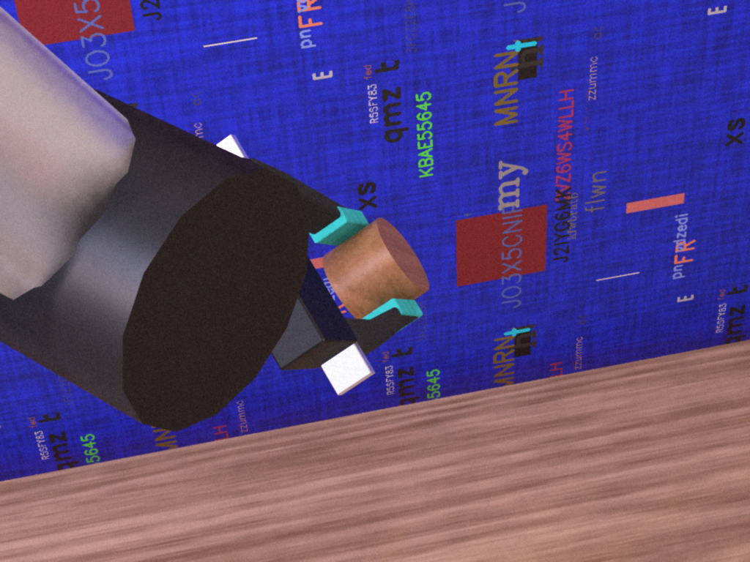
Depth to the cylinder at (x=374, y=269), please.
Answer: 0.880m.
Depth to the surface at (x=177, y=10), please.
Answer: 1.008m.
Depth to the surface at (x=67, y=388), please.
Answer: 1.201m.
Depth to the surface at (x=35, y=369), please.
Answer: 1.181m.
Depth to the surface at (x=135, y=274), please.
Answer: 0.553m.
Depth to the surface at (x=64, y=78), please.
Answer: 0.558m.
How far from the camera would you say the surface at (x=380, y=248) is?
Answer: 0.879m.
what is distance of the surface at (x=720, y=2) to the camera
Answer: 1.089m.
